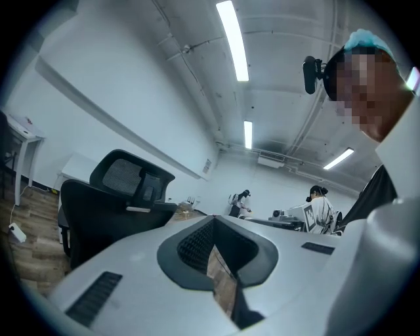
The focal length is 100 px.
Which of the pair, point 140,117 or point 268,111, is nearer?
point 140,117

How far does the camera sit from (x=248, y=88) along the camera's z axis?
1.684 m

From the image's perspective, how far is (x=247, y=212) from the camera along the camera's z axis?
321.0cm

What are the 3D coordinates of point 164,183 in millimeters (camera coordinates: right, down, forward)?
(-211, 76, 427)

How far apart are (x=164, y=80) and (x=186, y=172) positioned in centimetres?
236.4

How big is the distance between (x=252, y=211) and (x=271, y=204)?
0.693m

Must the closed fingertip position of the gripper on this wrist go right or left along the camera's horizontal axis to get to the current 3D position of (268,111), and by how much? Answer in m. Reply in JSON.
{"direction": "right", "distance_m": 1.369}

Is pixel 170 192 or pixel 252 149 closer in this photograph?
pixel 170 192

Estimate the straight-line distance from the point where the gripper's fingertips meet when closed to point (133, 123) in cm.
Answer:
189.9

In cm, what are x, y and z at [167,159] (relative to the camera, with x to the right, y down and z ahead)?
(-103.5, -19.6, 220.9)

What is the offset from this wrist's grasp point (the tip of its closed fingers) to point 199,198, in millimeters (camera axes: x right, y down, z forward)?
(-492, 1177, 3780)

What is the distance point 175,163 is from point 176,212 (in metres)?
1.549

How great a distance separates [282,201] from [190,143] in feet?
11.841

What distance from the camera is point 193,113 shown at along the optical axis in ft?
7.804

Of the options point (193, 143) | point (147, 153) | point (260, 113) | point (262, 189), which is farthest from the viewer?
point (262, 189)

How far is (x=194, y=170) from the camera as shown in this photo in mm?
3159

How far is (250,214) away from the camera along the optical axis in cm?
317.5

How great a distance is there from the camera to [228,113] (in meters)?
2.492

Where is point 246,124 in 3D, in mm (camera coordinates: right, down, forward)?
(789, -936, 2016)

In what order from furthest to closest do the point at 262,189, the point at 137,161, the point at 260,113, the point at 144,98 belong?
the point at 262,189 → the point at 260,113 → the point at 144,98 → the point at 137,161

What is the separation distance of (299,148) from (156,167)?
385.2 centimetres

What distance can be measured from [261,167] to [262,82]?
114.05 inches

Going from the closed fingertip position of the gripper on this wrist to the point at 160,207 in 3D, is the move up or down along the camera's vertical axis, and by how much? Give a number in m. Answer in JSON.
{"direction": "down", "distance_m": 0.121}

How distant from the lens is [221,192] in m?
3.819

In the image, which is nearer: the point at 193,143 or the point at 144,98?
the point at 144,98

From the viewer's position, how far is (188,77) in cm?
163.5

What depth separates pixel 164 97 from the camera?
1584 mm
